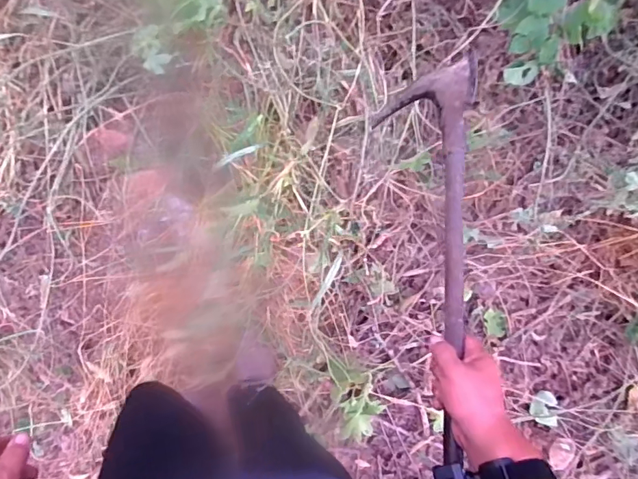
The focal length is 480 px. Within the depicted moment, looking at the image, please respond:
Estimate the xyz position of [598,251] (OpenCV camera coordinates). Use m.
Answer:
(0.765, 0.037, 1.363)

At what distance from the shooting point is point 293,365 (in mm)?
1158

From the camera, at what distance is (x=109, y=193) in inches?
43.96

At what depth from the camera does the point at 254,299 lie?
107.7 centimetres

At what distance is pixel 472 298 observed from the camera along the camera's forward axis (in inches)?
54.01

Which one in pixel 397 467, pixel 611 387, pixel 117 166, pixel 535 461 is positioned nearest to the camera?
pixel 535 461

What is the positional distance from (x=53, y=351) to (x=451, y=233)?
970 millimetres

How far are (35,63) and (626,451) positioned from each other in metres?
1.810

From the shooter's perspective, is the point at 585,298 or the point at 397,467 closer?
the point at 397,467

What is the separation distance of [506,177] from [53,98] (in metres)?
1.125

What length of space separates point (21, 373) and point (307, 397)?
696 mm

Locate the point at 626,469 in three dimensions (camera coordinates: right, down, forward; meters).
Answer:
(0.874, 0.656, 1.365)

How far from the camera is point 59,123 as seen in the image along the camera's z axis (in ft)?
3.471

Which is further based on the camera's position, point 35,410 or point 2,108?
point 35,410

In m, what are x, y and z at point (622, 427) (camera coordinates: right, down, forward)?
(0.859, 0.536, 1.370)

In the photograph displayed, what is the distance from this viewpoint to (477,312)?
1.372 metres

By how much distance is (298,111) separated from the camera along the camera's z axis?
95.8 centimetres

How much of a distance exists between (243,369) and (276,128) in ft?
1.909

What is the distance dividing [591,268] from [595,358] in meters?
0.271

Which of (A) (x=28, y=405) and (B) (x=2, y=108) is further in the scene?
(A) (x=28, y=405)

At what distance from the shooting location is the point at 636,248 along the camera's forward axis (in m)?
1.302

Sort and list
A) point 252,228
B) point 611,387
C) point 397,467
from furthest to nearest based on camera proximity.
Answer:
point 611,387, point 397,467, point 252,228

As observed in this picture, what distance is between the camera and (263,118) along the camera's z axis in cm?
95.6
